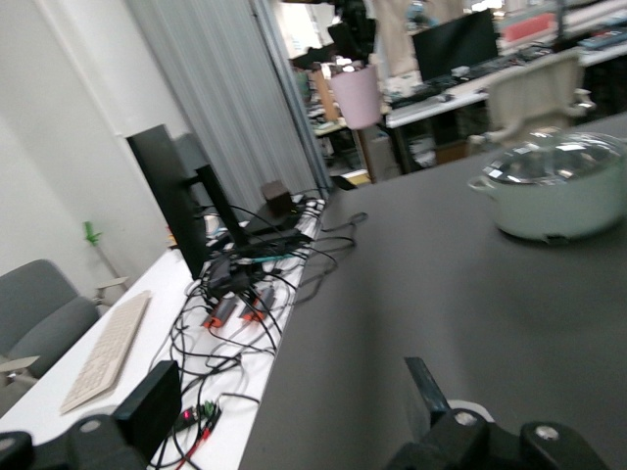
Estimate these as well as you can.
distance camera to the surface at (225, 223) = 106 cm
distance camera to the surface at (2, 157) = 211 cm
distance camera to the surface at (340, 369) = 64 cm
